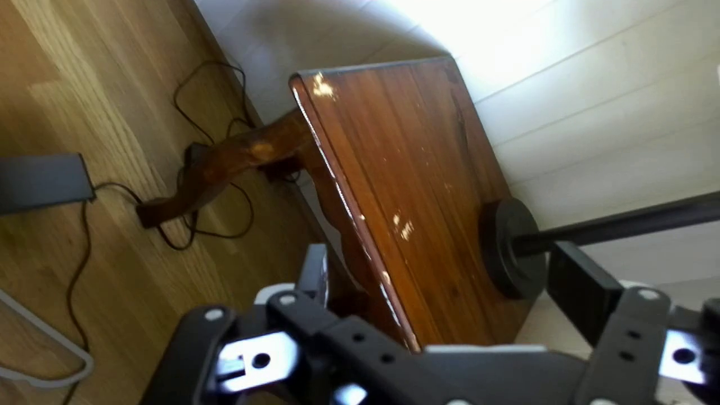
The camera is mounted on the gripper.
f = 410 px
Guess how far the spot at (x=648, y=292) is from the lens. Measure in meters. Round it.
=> approximately 0.12m
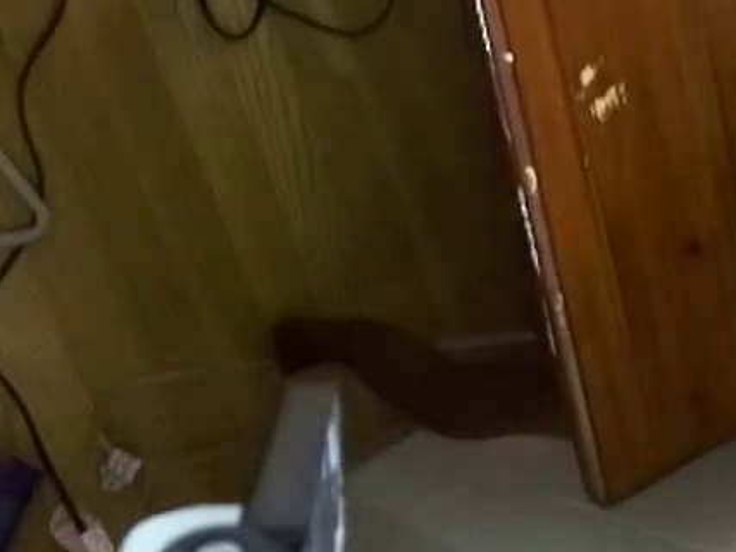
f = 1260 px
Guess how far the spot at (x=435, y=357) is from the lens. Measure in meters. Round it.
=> approximately 1.06m
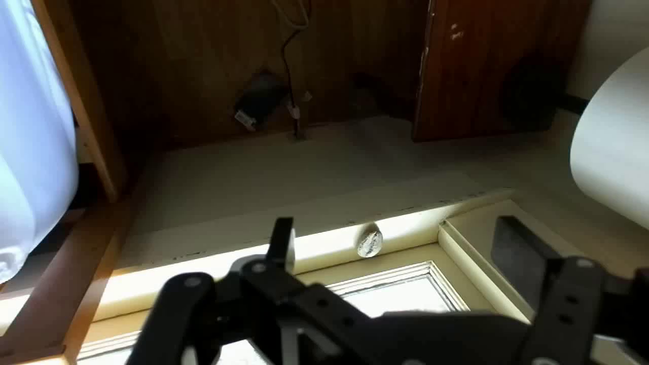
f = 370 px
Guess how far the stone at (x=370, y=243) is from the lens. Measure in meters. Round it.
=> approximately 0.75m
